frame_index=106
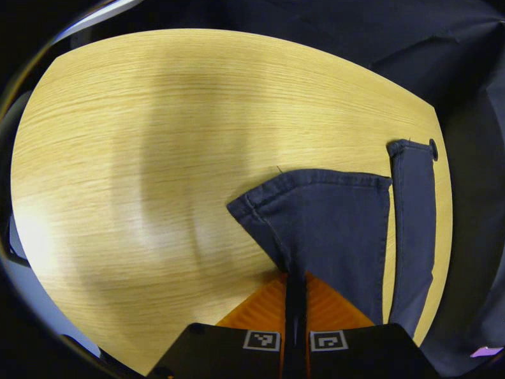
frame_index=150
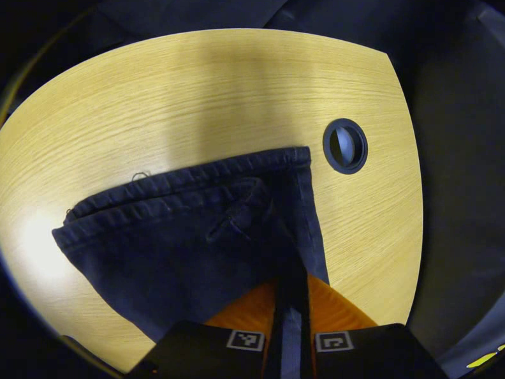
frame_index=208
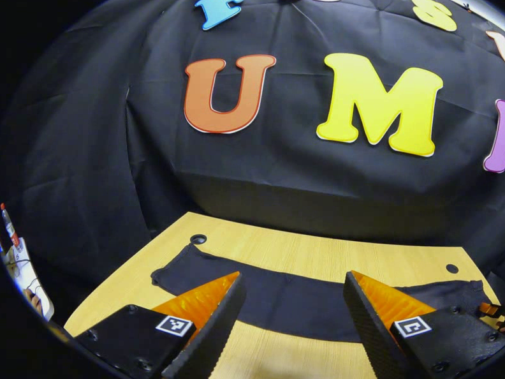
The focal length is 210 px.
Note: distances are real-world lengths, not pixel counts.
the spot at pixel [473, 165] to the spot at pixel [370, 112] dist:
42.2 cm
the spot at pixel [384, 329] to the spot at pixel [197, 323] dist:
9.3 cm
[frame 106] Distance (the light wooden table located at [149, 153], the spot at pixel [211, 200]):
5.5 cm
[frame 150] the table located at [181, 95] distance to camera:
13.2 cm
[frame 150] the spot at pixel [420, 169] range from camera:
22.7 cm
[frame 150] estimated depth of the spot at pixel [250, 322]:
8.0 cm
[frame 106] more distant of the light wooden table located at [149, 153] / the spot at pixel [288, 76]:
The spot at pixel [288, 76]
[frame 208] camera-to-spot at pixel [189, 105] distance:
62.7 cm
